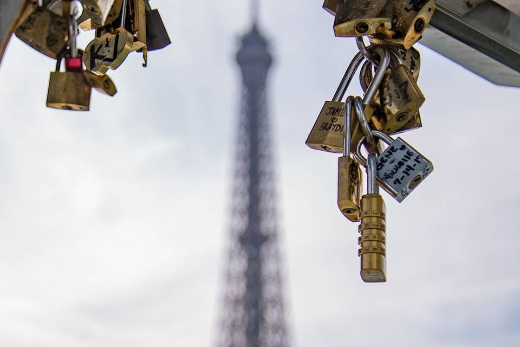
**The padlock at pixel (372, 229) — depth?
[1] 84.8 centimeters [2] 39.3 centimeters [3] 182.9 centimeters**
1

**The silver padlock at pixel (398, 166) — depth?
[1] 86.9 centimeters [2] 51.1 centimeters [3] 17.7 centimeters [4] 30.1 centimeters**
1

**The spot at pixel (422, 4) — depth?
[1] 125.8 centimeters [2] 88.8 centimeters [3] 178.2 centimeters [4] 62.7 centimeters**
2

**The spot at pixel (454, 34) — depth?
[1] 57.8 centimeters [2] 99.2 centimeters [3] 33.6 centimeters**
2

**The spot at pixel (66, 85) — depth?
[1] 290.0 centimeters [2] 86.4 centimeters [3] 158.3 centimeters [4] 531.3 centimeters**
2

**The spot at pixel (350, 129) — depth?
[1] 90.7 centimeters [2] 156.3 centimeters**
1

